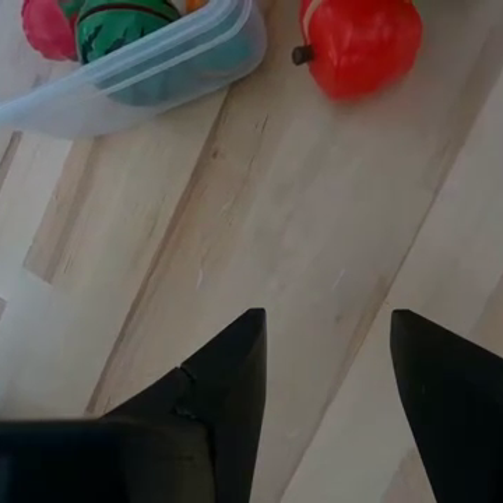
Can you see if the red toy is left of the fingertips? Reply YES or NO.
NO.

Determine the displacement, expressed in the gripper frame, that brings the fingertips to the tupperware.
Left by 117 millimetres / up by 53 millimetres / forward by 143 millimetres.

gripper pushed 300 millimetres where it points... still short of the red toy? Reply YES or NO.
NO.

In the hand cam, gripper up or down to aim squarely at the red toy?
Up.

